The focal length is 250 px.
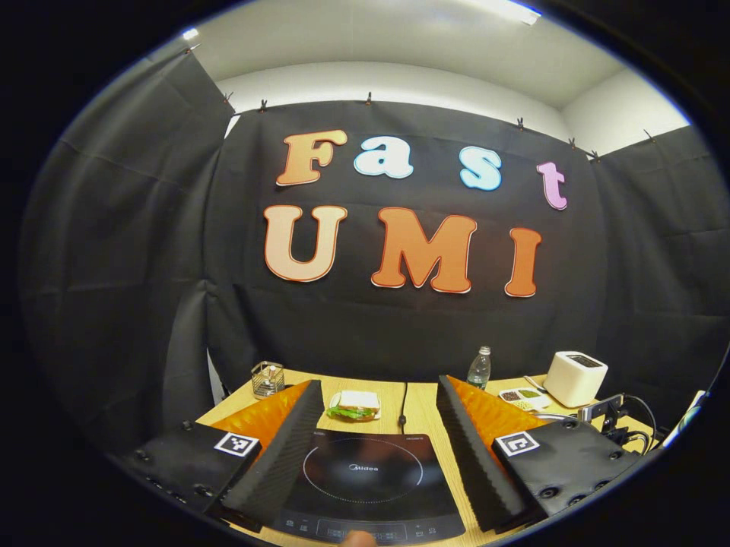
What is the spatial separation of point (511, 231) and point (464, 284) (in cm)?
31.4

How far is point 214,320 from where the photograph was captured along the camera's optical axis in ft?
2.735

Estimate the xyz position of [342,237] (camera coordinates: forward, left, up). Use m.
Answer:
(0.882, 0.083, 0.151)

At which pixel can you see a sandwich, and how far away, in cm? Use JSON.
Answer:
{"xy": [353, 406], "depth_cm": 54.7}

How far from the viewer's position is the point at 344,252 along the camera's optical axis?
88.1 cm

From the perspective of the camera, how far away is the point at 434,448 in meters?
0.396

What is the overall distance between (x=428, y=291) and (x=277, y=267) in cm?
58.0

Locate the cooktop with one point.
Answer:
(366,482)

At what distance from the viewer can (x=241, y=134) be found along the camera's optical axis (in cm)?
85.9

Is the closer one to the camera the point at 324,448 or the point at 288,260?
the point at 324,448

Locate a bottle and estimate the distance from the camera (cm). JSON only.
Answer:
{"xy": [477, 368], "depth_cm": 57.8}

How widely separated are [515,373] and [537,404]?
36.5 centimetres

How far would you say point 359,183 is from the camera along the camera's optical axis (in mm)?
877

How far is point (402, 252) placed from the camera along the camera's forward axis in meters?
0.866

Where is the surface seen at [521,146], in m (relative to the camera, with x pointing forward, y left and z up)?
(0.790, -0.701, 0.664)

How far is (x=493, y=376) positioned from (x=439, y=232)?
28.15 inches

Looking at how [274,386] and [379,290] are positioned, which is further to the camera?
[379,290]

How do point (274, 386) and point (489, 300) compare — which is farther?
point (489, 300)

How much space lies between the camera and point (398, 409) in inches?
23.39

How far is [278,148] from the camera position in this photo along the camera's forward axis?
0.900 meters
